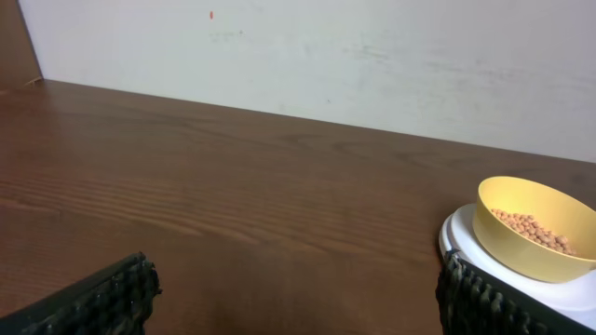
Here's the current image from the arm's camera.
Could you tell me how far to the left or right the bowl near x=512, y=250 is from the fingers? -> Right: 189mm.
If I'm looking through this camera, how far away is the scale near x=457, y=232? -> 316mm.
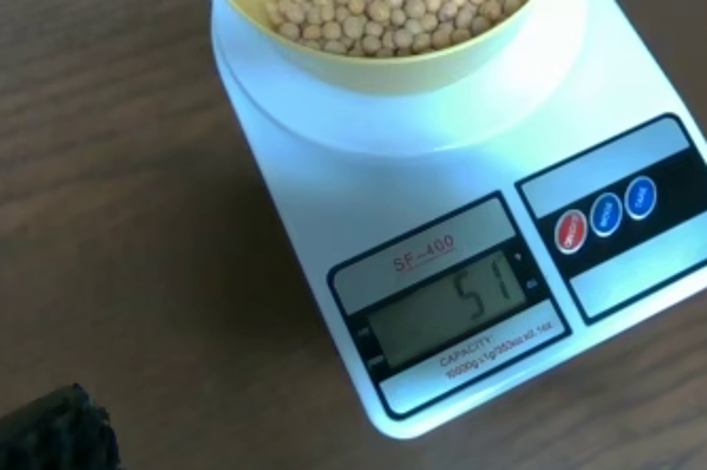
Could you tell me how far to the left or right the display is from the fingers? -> Right: 6mm.
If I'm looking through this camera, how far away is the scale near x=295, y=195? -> 241mm.
